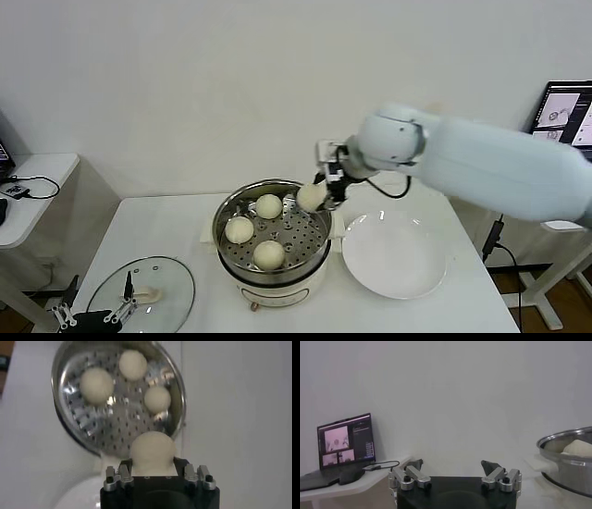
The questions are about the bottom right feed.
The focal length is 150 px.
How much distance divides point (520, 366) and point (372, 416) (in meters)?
0.768

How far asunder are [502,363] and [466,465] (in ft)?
1.609

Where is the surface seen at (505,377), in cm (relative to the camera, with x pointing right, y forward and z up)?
(26.1, 65.8, 21.2)

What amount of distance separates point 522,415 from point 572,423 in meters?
0.194

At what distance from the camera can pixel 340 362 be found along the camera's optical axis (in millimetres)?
845

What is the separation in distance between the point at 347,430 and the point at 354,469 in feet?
1.113

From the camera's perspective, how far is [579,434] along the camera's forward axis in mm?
427

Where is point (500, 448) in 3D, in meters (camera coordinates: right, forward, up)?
(0.241, 0.672, -0.102)

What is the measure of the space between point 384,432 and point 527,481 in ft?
2.367

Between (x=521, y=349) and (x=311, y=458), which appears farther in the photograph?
(x=311, y=458)

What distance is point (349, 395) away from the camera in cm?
84.0

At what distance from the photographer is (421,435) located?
0.752 meters

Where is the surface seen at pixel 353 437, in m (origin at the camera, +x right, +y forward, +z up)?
(-0.497, 0.794, -0.063)

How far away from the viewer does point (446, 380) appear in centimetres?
71.7

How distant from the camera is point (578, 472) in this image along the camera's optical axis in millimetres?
271

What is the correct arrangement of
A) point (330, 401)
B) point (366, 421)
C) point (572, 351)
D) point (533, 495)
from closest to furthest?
point (533, 495), point (572, 351), point (366, 421), point (330, 401)

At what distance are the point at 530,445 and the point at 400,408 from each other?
63.8 centimetres

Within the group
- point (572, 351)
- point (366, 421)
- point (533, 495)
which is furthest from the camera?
point (366, 421)

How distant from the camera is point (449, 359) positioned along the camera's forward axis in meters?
0.710

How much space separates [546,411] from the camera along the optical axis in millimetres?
625

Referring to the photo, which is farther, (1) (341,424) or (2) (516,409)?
(1) (341,424)

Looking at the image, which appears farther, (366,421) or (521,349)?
(366,421)

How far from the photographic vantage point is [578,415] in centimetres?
59.7
